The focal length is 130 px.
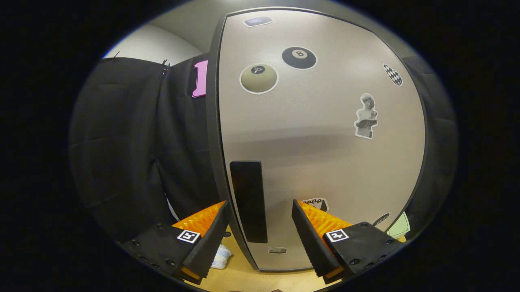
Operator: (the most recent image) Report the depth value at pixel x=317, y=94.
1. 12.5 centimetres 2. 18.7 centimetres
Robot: 1
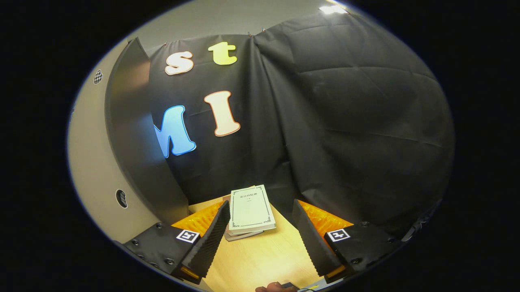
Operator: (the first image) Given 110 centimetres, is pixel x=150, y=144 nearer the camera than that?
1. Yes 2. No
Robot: 1
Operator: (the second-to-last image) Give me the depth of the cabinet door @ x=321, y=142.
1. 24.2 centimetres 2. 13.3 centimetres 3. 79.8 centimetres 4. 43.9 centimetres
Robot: 2
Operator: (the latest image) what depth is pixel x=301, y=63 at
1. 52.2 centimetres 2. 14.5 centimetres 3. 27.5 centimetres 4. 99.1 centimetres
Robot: 1
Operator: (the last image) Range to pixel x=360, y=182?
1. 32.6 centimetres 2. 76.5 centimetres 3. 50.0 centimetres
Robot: 3
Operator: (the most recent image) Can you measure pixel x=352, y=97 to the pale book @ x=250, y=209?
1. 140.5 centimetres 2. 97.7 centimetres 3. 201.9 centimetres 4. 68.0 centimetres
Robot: 4
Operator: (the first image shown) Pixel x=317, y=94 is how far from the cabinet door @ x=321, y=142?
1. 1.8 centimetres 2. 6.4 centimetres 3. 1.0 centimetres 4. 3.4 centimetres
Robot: 2
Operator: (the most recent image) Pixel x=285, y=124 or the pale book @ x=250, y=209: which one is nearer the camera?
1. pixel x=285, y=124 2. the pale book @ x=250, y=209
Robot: 2
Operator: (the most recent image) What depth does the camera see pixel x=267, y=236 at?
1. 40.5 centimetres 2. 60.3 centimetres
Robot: 1
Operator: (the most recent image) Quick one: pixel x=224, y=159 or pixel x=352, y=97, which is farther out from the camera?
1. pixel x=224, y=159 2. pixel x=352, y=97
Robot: 1
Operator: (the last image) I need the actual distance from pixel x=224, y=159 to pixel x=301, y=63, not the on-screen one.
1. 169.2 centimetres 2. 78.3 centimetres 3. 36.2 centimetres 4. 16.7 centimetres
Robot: 2
